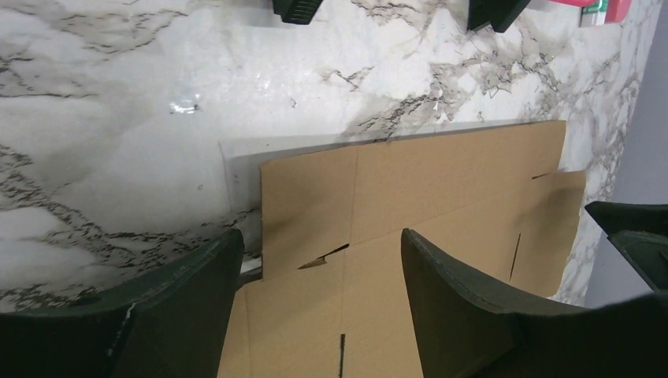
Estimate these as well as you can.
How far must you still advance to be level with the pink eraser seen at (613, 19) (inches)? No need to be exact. 12
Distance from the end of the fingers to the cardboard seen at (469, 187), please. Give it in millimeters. 162
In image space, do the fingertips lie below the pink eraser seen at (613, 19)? yes
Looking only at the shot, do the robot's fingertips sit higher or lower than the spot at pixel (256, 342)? higher
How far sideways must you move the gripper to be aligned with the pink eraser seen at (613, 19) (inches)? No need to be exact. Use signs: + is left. -12
